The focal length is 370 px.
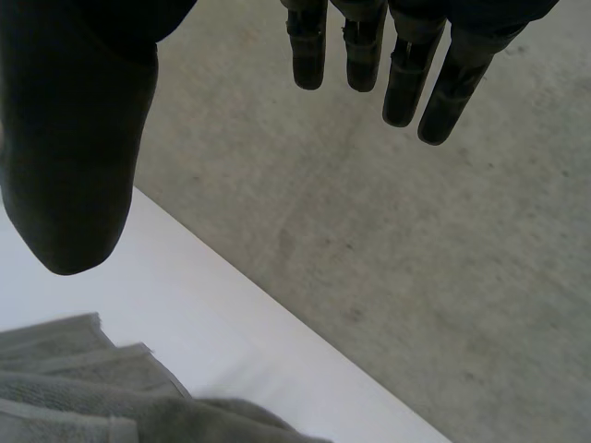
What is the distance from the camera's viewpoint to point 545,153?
54.3 centimetres

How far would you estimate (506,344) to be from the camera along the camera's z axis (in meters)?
0.56

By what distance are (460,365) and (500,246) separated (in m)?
0.20

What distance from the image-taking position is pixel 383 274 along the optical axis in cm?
62.9

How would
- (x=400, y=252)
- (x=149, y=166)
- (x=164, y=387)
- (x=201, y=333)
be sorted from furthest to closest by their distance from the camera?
(x=149, y=166) → (x=400, y=252) → (x=201, y=333) → (x=164, y=387)

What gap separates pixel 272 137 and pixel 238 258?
24.8cm

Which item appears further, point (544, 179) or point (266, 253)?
point (266, 253)

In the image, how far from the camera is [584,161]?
1.726 feet

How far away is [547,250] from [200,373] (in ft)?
1.71

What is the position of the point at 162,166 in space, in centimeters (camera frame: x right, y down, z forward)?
(-28.6, -11.4, 79.8)

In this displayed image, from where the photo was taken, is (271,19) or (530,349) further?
(271,19)

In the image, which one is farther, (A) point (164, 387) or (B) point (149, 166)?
(B) point (149, 166)

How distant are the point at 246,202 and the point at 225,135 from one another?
0.477 ft

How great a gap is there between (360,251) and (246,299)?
0.22 metres

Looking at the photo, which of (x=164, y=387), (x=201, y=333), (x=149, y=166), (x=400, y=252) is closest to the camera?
(x=164, y=387)

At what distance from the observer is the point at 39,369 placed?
0.987ft

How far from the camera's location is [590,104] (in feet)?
1.72

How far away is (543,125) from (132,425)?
2.118ft

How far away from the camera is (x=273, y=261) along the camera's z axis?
703 millimetres

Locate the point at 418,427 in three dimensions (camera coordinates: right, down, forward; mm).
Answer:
(202, 334, 575)

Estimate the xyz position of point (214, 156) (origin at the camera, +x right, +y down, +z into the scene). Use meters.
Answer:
(-0.159, -0.128, 0.749)

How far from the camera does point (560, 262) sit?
0.54 meters

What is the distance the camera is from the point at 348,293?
0.65 meters
